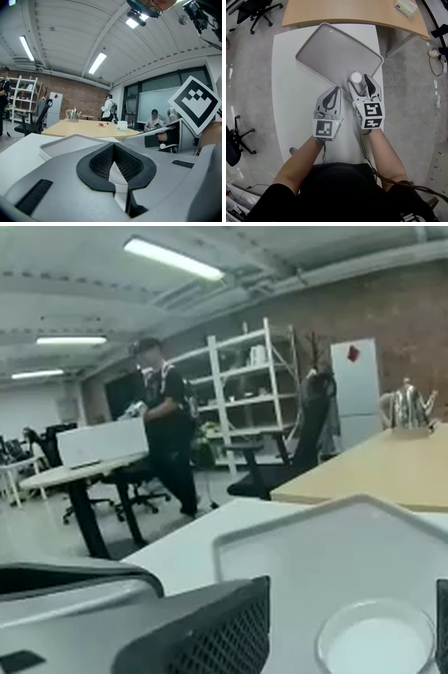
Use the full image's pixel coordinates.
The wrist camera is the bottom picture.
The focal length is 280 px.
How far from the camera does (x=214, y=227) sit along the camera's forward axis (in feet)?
8.378

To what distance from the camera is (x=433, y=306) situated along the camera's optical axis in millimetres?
2416

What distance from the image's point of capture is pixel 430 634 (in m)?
0.151

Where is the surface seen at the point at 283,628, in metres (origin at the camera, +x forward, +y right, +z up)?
(0.226, 0.041, -0.158)

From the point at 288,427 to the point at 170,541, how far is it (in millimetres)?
3451

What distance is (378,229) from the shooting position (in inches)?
92.18

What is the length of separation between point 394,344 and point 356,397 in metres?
0.951

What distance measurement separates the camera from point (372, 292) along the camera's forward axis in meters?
2.908

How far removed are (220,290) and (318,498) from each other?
13.254 ft

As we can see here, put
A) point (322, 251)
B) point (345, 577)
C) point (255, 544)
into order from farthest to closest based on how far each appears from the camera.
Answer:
point (322, 251) > point (255, 544) > point (345, 577)

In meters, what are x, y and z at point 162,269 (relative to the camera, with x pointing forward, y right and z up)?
(3.578, -0.961, 2.299)

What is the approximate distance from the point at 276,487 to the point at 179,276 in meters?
3.592

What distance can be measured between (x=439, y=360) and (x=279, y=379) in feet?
7.347

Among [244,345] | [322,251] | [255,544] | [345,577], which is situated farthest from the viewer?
[244,345]

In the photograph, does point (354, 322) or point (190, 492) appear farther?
point (354, 322)

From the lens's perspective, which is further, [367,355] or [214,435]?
[214,435]

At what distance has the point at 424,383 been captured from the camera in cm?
269.1

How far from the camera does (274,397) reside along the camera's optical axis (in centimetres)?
350.1

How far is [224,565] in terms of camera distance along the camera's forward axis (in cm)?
35.7

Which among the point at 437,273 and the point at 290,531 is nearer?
the point at 290,531

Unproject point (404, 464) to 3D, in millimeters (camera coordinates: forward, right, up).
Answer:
(620, 456, -41)

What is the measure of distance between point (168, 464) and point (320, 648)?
2363mm

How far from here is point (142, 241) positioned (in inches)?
90.92
